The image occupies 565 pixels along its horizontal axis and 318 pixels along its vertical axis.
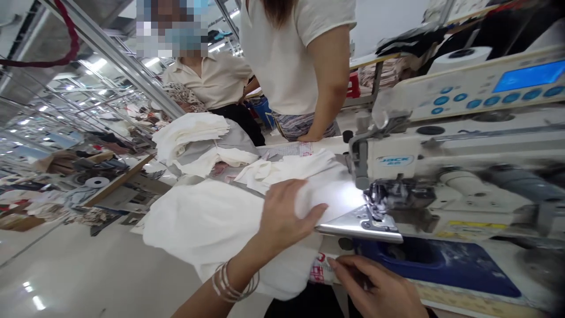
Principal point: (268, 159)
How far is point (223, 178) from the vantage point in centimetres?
56.9

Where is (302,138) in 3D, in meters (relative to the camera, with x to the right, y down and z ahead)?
(0.146, -0.120, 0.592)

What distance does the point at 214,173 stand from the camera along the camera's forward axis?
0.62 metres

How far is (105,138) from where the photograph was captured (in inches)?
37.65

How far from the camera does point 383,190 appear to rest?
0.19 m

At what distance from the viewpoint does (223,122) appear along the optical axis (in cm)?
55.5

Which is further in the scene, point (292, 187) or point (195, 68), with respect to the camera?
point (195, 68)

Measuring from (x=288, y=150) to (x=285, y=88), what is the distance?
0.963ft

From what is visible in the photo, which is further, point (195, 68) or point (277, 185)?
point (195, 68)

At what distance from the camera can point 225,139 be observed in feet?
1.78

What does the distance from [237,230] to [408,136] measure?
374 millimetres

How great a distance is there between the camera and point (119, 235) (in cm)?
150.7

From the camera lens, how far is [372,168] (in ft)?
0.56

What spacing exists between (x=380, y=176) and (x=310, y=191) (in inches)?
4.81

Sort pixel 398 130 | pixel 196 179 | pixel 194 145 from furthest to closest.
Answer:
pixel 196 179
pixel 194 145
pixel 398 130

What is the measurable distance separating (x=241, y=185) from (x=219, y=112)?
72.5 centimetres

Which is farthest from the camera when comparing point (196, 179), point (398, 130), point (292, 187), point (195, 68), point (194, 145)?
point (195, 68)

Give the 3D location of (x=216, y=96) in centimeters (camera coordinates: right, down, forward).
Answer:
(-30.6, -49.8, 83.1)

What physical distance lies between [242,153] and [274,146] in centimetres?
16.9

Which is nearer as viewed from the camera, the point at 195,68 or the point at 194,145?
the point at 194,145

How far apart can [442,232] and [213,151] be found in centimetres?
56.5

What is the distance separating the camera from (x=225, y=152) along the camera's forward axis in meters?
0.51

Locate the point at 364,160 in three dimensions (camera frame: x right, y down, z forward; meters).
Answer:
(0.116, 0.000, 0.168)
